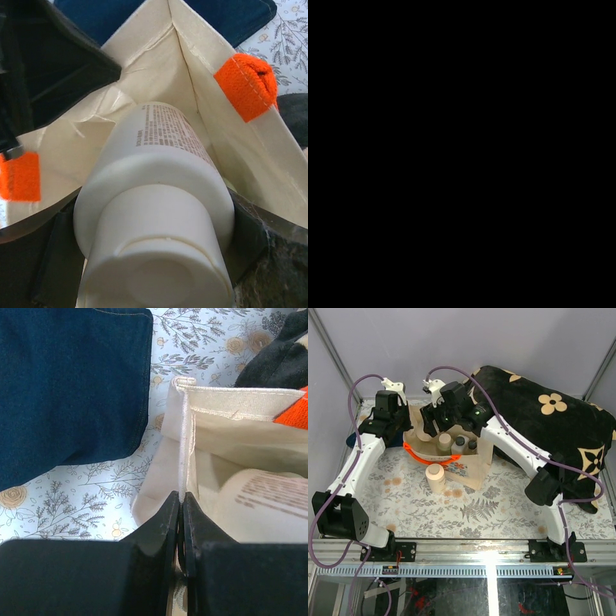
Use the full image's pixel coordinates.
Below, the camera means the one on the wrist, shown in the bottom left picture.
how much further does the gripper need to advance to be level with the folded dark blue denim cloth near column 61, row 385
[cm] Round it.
Something like 17 centimetres.
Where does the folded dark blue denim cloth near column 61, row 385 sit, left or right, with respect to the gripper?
Left, I think.
